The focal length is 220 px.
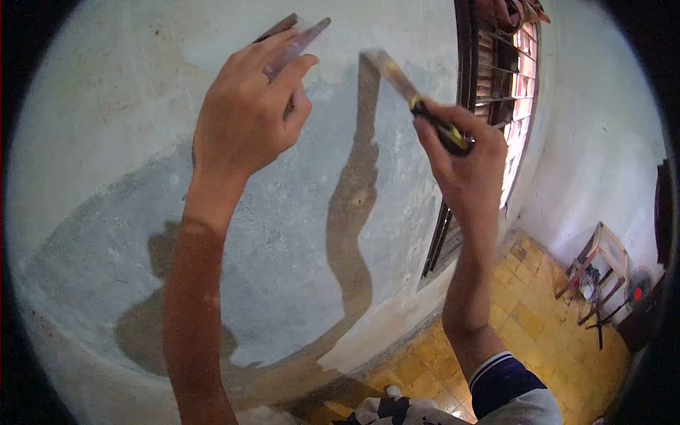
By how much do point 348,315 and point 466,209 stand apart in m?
0.495

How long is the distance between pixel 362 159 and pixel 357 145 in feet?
0.079

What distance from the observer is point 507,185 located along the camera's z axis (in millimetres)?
891

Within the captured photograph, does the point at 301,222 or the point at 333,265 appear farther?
the point at 333,265

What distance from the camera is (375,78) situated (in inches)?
9.16

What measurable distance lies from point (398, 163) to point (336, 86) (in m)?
0.171

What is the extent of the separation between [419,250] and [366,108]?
44.0 cm

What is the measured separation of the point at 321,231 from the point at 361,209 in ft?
0.245

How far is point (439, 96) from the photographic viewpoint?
0.304 meters

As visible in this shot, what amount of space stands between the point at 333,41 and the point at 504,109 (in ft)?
2.294

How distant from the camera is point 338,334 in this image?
614mm

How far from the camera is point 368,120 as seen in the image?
264 millimetres

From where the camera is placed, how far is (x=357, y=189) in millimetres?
322

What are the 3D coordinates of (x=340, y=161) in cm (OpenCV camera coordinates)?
(0.1, -6.7, 27.6)

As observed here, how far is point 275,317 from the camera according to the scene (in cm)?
39.0

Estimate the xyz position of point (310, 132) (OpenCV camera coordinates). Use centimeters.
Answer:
(-3.4, -9.2, 23.3)

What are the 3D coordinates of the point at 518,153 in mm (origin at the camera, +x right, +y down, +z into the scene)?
(887, -301, 783)

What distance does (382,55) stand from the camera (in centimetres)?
20.7

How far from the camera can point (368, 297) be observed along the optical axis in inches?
22.16
